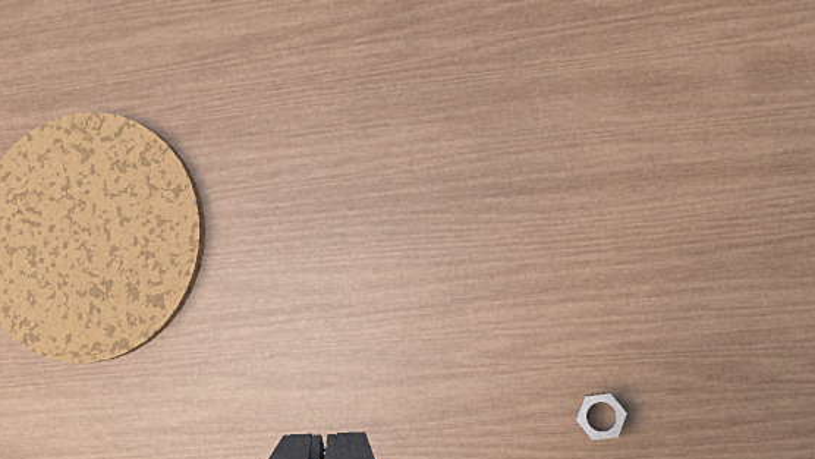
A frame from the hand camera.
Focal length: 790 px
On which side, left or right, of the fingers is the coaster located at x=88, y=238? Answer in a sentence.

Aligning the TCP with the coaster requires a shift to the left.

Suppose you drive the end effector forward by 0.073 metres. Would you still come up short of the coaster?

Yes.

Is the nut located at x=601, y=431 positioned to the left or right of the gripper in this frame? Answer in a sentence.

To reach the nut located at x=601, y=431, the hand has to go right.

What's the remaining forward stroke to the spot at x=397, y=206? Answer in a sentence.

Looking down the gripper's axis, the fingertips are behind the spot at x=397, y=206 by 0.125 metres.

